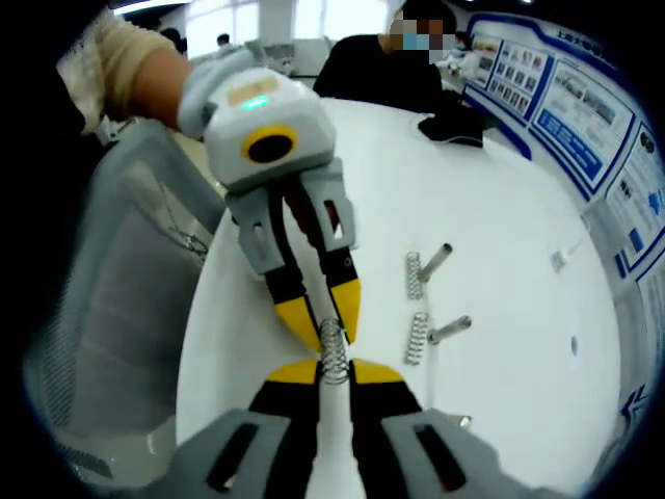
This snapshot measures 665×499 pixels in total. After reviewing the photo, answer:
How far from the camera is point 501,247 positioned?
27.4 cm

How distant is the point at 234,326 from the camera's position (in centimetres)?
18.4

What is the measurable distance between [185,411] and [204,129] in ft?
0.76

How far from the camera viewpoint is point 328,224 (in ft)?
0.46

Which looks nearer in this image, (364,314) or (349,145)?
(364,314)

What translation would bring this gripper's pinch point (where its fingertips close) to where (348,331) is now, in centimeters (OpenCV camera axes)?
(0.5, -1.1, 1.8)

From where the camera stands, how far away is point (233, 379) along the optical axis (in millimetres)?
158

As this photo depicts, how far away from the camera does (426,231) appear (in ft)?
0.89

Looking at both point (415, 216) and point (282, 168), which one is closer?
point (282, 168)

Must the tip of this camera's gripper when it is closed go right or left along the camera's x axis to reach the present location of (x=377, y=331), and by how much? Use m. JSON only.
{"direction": "right", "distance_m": 0.036}

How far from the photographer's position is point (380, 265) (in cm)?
23.6

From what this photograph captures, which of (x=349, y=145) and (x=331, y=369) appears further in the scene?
(x=349, y=145)

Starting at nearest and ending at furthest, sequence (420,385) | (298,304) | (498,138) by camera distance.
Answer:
(298,304) → (420,385) → (498,138)

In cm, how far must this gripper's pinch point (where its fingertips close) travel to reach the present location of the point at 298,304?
4.5

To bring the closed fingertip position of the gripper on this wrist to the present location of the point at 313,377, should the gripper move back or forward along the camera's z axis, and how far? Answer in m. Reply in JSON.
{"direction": "back", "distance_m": 0.044}

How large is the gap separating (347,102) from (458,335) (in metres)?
0.62

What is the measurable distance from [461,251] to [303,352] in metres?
0.23

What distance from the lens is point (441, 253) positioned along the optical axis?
18.9cm

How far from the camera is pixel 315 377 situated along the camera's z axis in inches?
3.23

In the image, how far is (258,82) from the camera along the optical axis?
0.08 meters

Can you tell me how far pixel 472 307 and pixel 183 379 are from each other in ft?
1.05

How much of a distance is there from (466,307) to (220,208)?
0.33m

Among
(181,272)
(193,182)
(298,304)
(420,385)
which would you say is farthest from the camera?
(181,272)

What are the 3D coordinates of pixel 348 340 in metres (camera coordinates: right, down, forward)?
(0.009, 0.059, 0.146)

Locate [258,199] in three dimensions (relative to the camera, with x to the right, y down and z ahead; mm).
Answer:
(-52, -39, 136)

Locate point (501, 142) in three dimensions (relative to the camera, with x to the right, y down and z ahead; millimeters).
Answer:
(2225, -1541, 2004)

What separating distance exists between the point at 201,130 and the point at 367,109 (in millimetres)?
543
